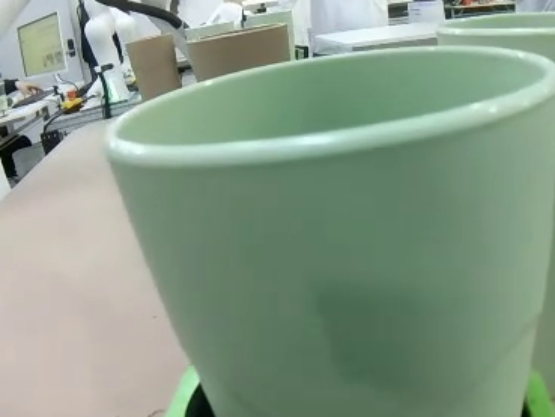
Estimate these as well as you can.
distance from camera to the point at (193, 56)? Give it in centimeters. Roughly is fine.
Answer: That's 43 centimeters.
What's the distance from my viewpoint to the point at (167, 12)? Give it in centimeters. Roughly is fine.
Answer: About 113 centimeters from the camera.
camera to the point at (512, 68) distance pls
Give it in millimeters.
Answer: 92 millimeters or so.
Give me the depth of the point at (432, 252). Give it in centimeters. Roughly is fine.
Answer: Depth: 6 centimeters.
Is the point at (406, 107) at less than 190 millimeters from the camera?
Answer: Yes.
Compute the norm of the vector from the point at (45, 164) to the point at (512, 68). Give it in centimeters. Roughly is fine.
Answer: Straight line: 88 centimeters.
